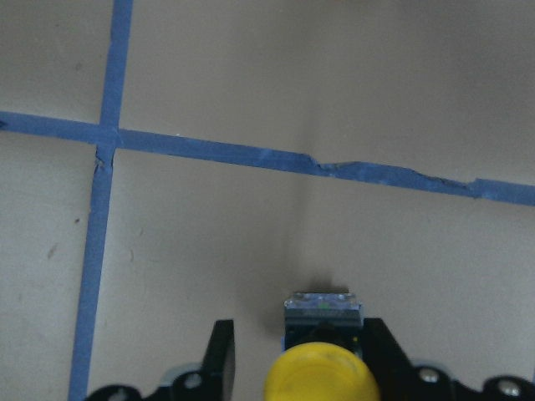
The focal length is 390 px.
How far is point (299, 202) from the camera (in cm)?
19.7
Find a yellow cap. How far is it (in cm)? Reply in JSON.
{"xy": [313, 371], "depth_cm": 13.0}
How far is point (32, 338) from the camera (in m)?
0.207
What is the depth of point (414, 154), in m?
0.193
